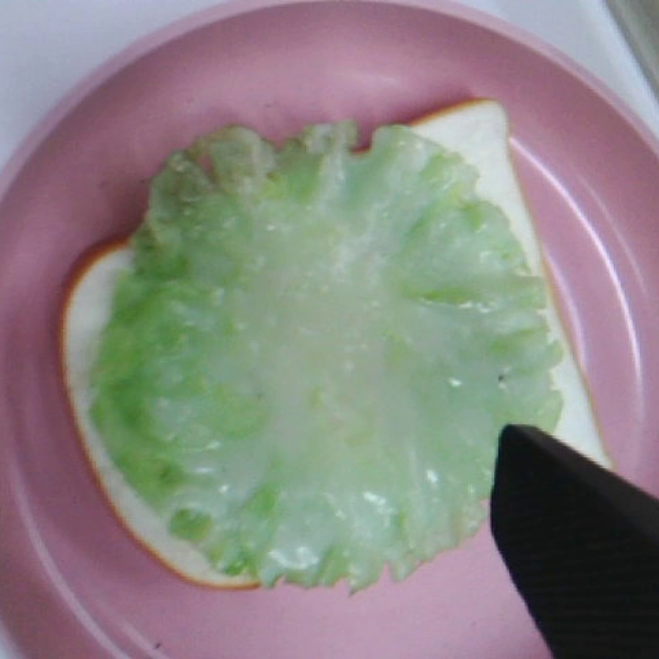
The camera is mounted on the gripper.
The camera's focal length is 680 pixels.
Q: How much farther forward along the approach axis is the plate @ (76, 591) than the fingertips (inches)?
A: 1.3
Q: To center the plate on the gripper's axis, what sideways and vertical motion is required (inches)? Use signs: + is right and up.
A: [-1.6, -2.2]
